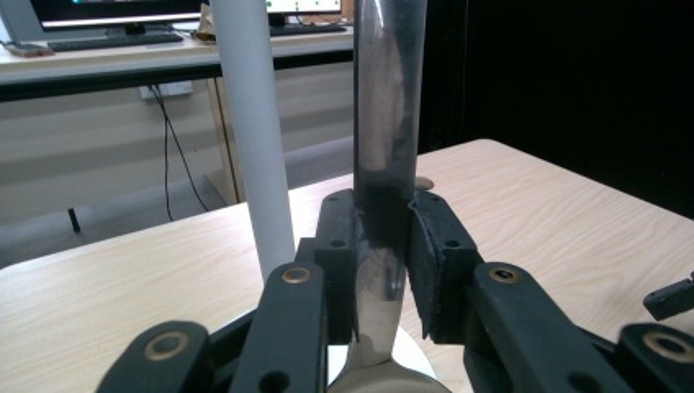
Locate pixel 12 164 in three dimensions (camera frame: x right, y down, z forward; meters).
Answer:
(-1.103, -0.106, 1.162)

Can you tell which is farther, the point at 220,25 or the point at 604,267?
the point at 604,267

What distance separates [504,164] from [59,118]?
4.461 ft

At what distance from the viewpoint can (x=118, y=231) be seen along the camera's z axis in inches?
62.43

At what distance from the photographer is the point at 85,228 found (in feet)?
5.290

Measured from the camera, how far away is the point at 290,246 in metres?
0.175

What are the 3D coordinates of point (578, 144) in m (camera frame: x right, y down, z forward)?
(0.756, -0.170, 1.153)

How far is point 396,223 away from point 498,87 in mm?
1437

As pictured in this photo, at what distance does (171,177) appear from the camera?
4.718ft

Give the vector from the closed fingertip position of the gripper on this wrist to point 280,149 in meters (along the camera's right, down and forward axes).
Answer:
(-0.038, -0.027, 0.037)

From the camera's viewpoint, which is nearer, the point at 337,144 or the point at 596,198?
the point at 596,198

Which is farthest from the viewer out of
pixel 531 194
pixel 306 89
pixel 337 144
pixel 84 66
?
pixel 337 144

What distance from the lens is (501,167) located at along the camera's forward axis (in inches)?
23.86

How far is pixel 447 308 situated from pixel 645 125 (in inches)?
49.12

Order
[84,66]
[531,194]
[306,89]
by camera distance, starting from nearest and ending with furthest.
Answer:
[531,194], [84,66], [306,89]

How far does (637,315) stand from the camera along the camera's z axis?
0.339 metres

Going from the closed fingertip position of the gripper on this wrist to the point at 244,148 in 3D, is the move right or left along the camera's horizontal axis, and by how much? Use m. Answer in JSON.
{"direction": "left", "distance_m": 0.051}

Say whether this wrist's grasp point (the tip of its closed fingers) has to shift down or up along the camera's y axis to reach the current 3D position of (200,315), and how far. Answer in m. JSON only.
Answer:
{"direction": "down", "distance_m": 0.107}

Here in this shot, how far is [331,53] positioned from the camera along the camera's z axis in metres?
1.265

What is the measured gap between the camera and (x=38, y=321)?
0.339 metres

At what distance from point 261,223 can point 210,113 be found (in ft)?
4.536

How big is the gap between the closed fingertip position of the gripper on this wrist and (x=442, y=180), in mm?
477

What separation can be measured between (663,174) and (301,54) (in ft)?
3.747

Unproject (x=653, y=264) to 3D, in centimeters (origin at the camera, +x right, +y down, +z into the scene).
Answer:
(34.7, 7.7, 39.9)

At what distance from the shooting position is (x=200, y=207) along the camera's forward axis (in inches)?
65.48

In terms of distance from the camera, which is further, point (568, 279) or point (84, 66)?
point (84, 66)

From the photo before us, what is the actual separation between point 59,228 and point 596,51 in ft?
7.241
